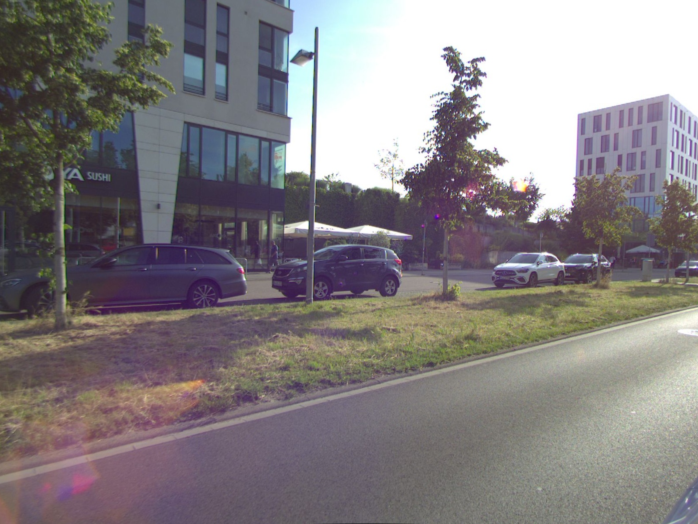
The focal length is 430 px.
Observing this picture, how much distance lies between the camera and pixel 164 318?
8305 millimetres

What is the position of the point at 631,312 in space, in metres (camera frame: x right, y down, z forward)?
(7.35, 1.27, 10.94)

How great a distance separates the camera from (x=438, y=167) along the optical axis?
37.6 feet

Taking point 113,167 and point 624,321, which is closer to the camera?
point 624,321

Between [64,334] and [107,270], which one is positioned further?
[107,270]

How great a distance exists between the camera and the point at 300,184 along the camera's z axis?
39.0m

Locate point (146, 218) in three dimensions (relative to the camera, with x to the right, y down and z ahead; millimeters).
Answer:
(-9044, -1893, 19854)

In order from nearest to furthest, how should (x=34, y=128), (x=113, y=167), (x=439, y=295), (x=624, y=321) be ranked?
(x=34, y=128) < (x=624, y=321) < (x=439, y=295) < (x=113, y=167)

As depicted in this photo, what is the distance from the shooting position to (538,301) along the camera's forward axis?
11815 mm

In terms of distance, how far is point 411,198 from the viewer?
12.3 m

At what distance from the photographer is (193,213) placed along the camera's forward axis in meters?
21.7

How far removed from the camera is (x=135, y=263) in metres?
9.37

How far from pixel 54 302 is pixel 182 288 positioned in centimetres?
233

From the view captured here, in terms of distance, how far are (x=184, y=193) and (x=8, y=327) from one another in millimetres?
14799

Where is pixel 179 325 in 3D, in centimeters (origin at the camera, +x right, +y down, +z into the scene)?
(-296, 106, 773)

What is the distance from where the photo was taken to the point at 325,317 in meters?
8.96

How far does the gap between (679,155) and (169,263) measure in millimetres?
79998

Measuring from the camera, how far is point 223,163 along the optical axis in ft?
72.8

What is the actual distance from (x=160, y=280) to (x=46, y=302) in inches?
107

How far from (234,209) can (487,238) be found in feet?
87.4

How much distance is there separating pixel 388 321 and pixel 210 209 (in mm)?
16061

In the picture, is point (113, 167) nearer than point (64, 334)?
No

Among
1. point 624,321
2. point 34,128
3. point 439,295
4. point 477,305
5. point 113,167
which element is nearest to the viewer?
point 34,128
